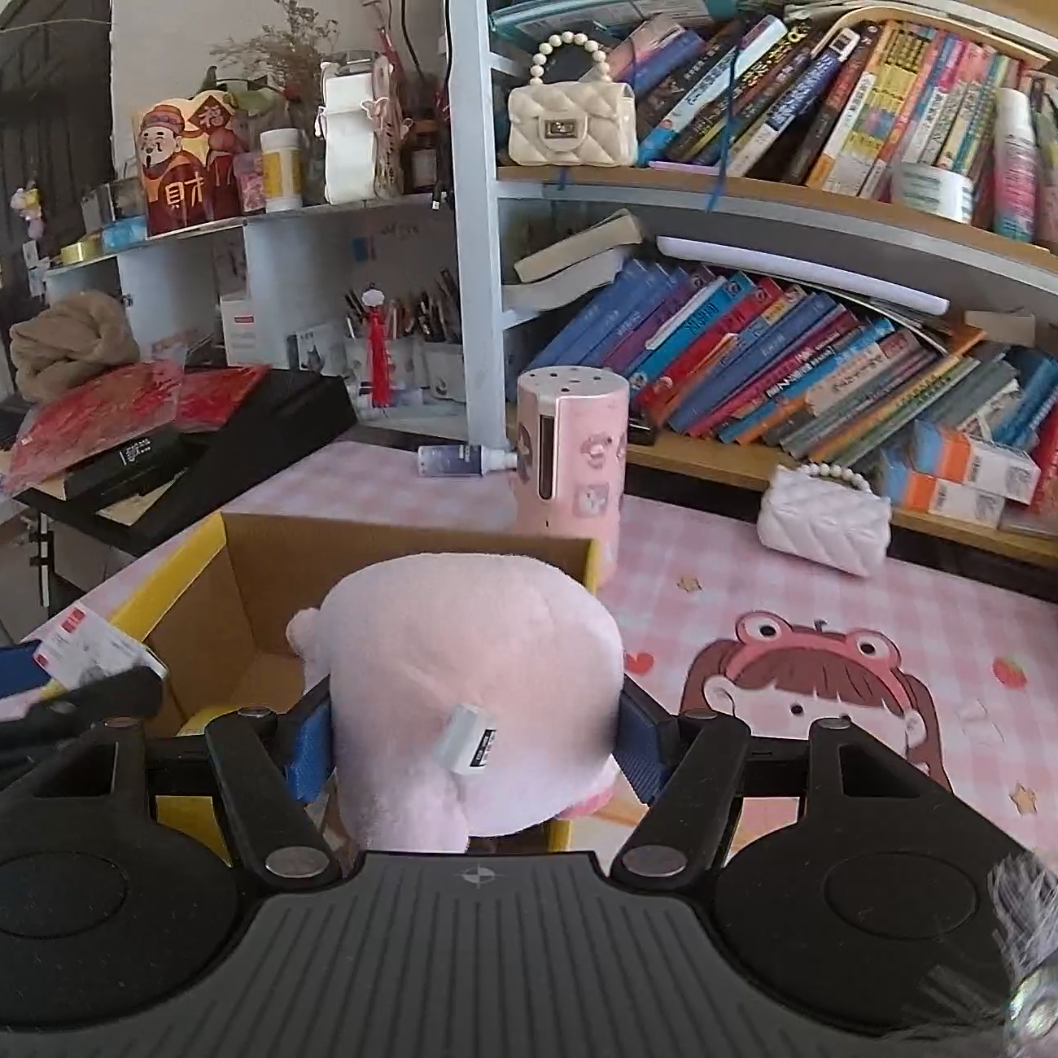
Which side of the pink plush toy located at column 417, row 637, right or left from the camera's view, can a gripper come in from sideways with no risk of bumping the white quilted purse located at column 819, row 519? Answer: left
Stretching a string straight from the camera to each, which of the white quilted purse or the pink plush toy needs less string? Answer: the pink plush toy
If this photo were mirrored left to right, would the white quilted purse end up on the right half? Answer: no
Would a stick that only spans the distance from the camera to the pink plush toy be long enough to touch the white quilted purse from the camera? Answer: no
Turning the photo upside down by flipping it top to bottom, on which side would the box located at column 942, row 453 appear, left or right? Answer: right
